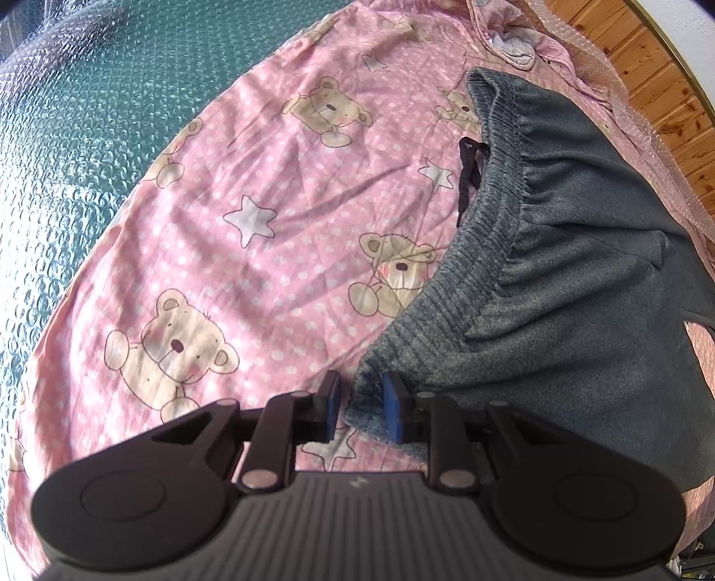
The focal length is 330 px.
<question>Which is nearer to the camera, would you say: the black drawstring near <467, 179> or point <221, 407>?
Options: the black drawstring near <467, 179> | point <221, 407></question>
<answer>point <221, 407></answer>
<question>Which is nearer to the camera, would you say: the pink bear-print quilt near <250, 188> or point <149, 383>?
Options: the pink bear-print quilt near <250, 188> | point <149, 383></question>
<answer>point <149, 383></answer>
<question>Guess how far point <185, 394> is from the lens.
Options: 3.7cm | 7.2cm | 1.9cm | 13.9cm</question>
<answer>13.9cm</answer>
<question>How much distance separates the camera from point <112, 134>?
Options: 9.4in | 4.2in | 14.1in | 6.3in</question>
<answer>6.3in</answer>
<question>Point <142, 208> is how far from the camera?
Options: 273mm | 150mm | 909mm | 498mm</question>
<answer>150mm</answer>
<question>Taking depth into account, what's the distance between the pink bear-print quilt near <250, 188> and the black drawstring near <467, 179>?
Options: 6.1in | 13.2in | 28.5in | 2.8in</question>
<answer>6.1in</answer>
